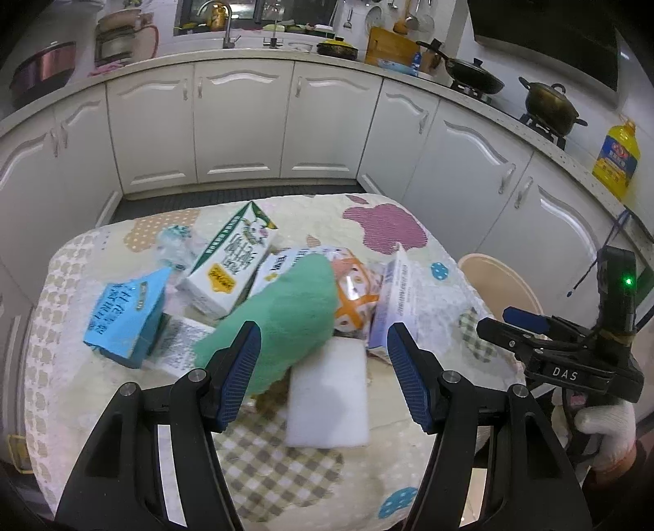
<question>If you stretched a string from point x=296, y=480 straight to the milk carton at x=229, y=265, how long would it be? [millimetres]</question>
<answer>approx. 187 millimetres</answer>
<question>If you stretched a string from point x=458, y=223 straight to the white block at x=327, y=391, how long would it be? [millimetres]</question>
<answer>approx. 836 millimetres</answer>
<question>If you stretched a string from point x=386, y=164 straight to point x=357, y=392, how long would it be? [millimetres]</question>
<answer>approx. 1198 millimetres</answer>
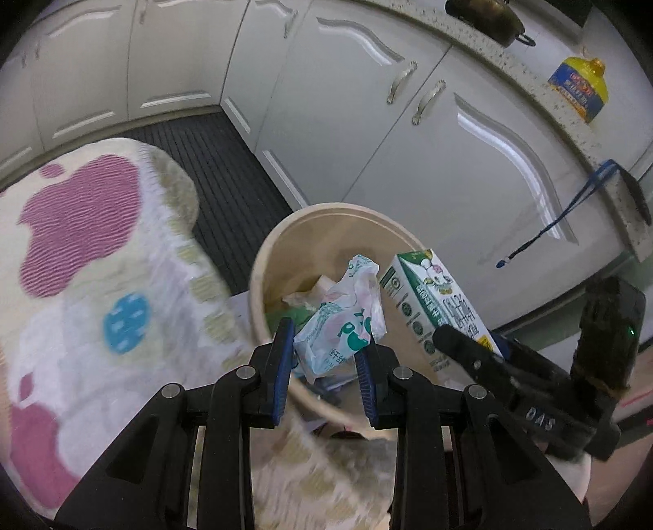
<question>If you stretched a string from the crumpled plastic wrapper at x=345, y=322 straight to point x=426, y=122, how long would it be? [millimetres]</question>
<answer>approx. 436 millimetres</answer>
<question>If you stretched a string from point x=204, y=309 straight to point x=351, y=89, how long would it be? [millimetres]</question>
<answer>approx. 555 millimetres</answer>
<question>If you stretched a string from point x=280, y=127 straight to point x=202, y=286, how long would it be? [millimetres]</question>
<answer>approx. 729 millimetres</answer>
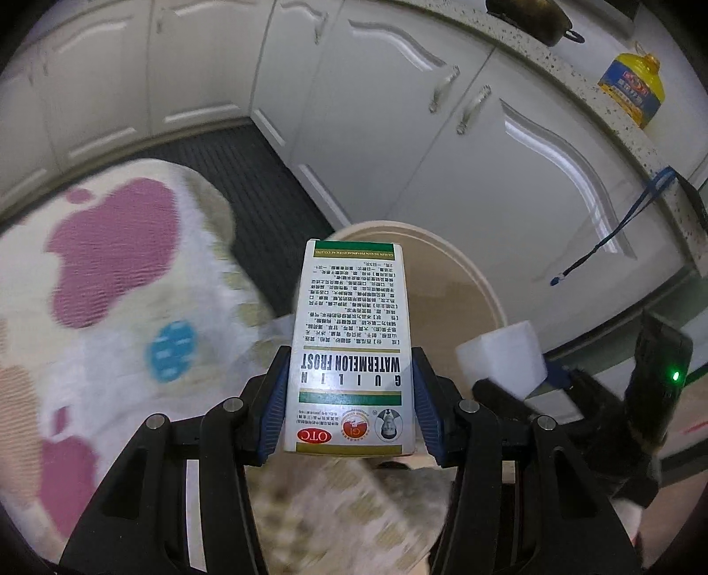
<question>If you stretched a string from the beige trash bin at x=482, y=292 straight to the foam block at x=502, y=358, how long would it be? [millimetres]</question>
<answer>approx. 198 millimetres</answer>
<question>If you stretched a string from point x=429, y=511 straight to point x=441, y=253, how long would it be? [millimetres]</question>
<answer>approx. 304 millimetres</answer>
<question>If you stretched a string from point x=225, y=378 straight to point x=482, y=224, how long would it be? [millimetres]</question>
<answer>approx. 462 millimetres</answer>
